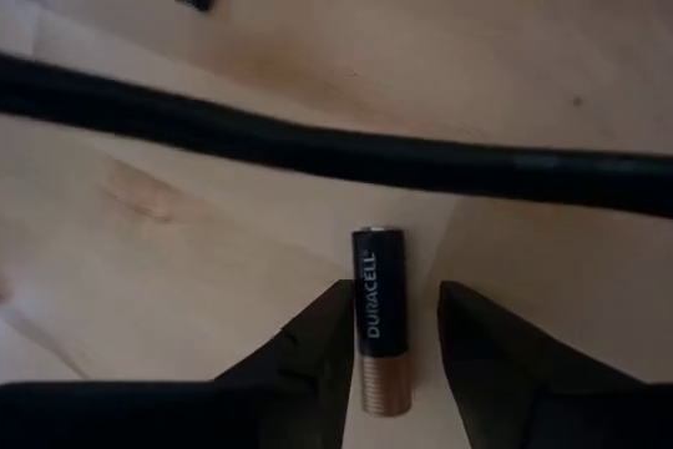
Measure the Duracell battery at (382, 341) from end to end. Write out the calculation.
Real size ≈ 4.2 cm
Edge pixels: (377, 227), (386, 416)
Apparent size = √((386 - 377)² + (416 - 227)²) = 189 px
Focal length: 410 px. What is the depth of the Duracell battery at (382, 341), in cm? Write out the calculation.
Depth = focal length · real size / apparent size = 410 · 4.2 / 189 = 9.1 cm
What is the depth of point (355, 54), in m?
0.09
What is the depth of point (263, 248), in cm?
10.3
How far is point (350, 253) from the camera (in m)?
0.10
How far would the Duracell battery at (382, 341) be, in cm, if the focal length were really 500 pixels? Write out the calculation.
Depth = focal length · real size / apparent size = 500 · 4.2 / 189 = 11.1 cm
